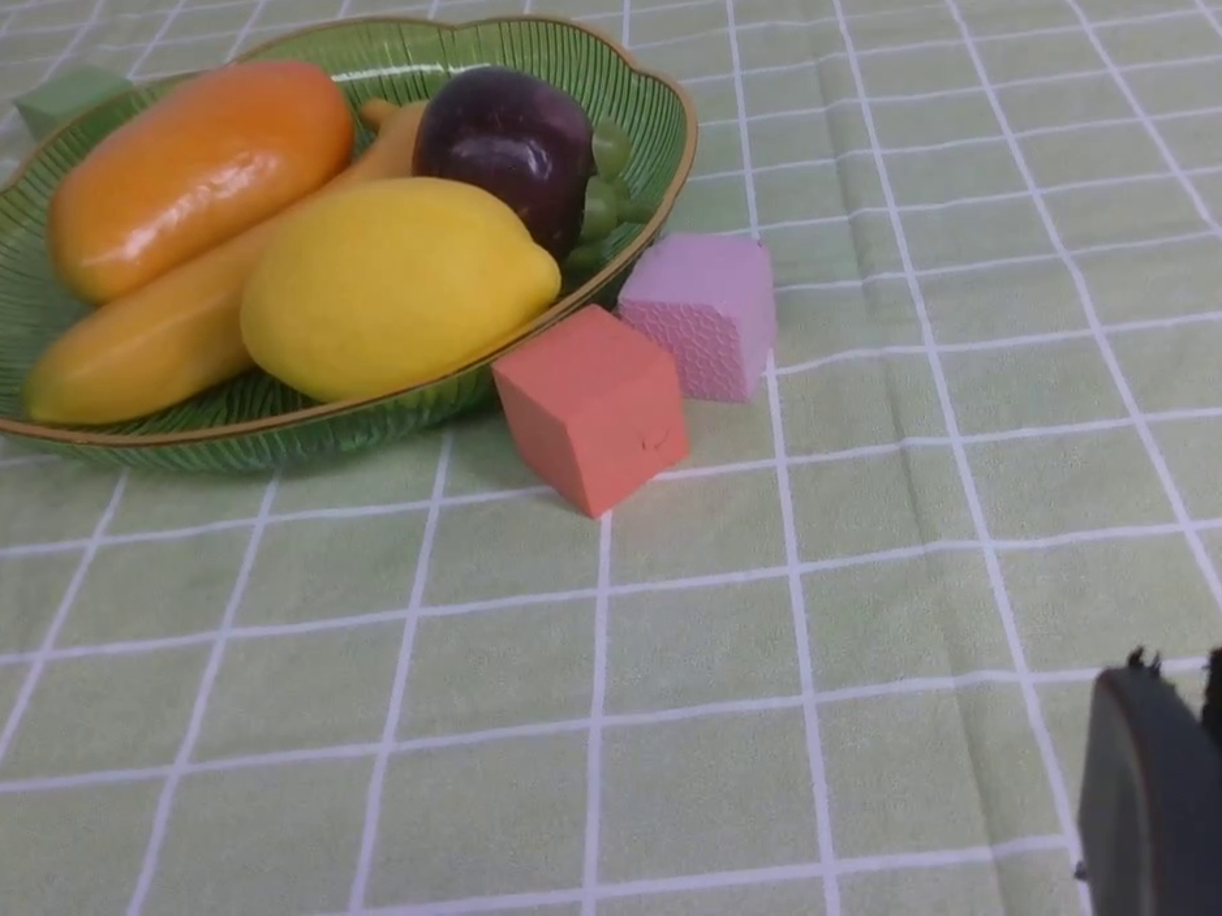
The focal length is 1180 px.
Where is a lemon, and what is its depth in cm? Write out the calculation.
Location: (401, 279)
Edge pixels: (241, 331), (532, 238)
Span in pixels = √((532 − 241)² + (331 − 238)²) = 305 px
Actual span ≈ 8.1 cm
Depth = focal length × actual span ÷ span in pixels = 1180 × 8.1 ÷ 305 = 31.3 cm
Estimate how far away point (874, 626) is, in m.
0.277
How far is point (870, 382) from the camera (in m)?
0.341
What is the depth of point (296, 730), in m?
0.276
